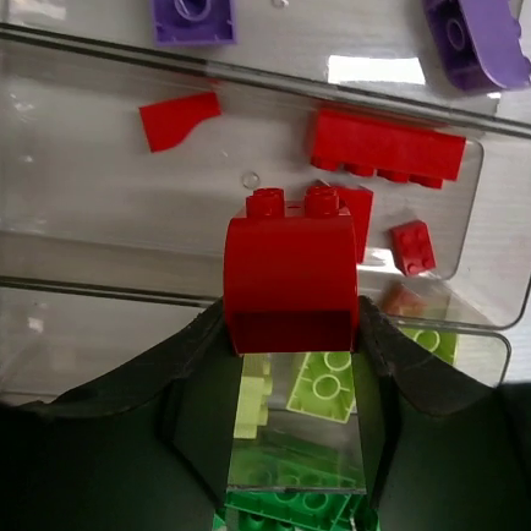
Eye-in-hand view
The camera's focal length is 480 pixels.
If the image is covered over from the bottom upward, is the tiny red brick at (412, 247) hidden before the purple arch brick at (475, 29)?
yes
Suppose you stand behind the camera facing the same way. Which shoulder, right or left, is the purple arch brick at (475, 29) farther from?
left
